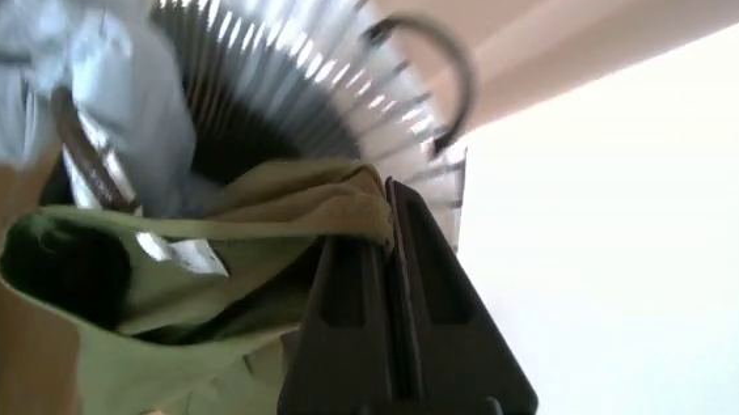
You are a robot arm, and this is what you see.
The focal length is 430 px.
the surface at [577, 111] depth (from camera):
795 mm
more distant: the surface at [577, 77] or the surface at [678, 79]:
the surface at [577, 77]
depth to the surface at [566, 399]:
664 mm
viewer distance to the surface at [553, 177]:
804 mm
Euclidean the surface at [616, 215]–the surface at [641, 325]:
174 mm
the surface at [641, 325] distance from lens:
620 mm
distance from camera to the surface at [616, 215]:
695 mm
